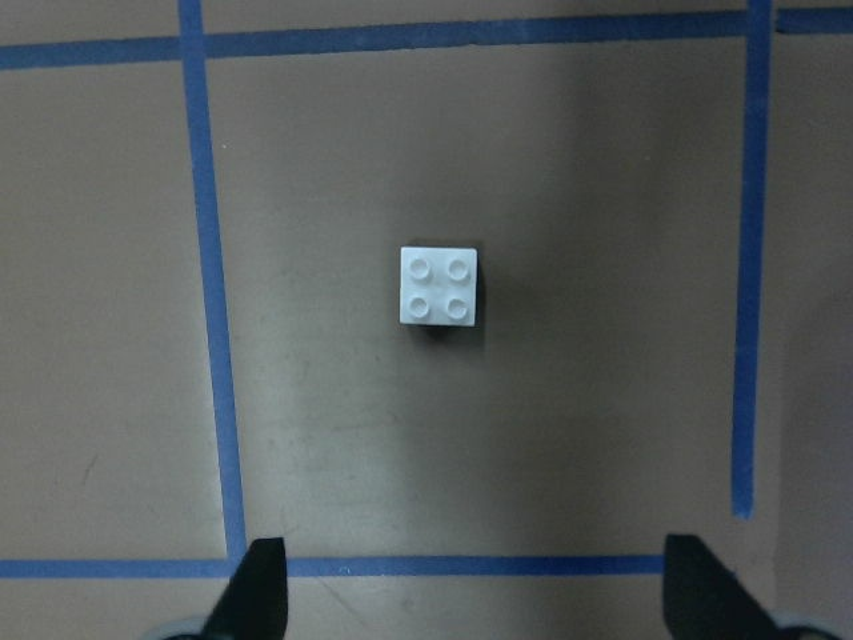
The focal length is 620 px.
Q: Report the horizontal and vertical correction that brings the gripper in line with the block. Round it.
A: Needs 1 cm to the left and 7 cm up to point at the block.
